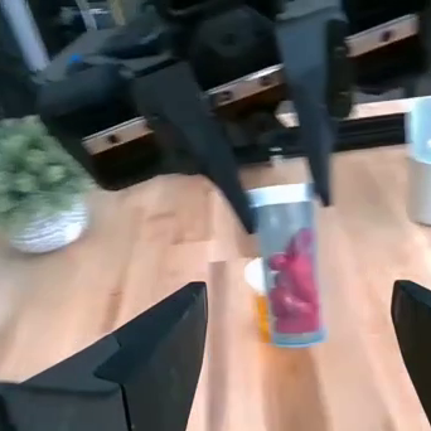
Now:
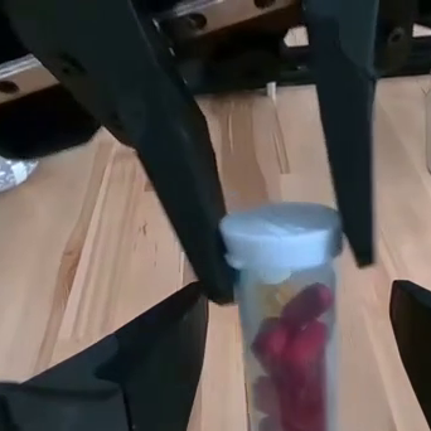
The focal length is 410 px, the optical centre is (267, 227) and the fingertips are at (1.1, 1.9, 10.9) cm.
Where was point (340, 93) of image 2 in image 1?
[308, 127]
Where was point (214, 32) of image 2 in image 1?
[236, 101]
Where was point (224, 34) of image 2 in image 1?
[242, 103]
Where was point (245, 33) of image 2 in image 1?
[254, 103]
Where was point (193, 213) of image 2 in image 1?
[237, 198]
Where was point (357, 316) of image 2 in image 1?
[354, 332]
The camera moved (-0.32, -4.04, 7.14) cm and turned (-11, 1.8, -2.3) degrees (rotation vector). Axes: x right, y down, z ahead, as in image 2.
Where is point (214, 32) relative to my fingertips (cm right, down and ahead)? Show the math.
Same point in image 1: (236, 101)
Lens distortion: too large to triangulate
Estimated depth ≈ 11.7 cm
Right of the camera = (x − centre x) × depth / focal length = (214 − 267) × 11.7 / 410 = -1.5 cm
Down from the camera = (y − centre y) × depth / focal length = (32 − 227) × 11.7 / 410 = -5.6 cm
From the fingertips = (right, down, depth) − fingertips = (-1.5, -5.6, 11.7) − (1.1, 1.9, 10.9) = (-2.6, -7.5, 0.8) cm
Between the fingers? no
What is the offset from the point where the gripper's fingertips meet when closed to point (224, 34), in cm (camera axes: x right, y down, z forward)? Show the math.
Same point in image 1: (242, 103)
Lens distortion: small, but the point shifts too little to triangulate reliably
Estimated depth ≈ 11.6 cm
Right of the camera = (x − centre x) × depth / focal length = (224 − 267) × 11.6 / 410 = -1.2 cm
Down from the camera = (y − centre y) × depth / focal length = (34 − 227) × 11.6 / 410 = -5.5 cm
From the fingertips = (right, down, depth) − fingertips = (-1.2, -5.5, 11.6) − (1.1, 1.9, 10.9) = (-2.3, -7.4, 0.7) cm
Between the fingers? no
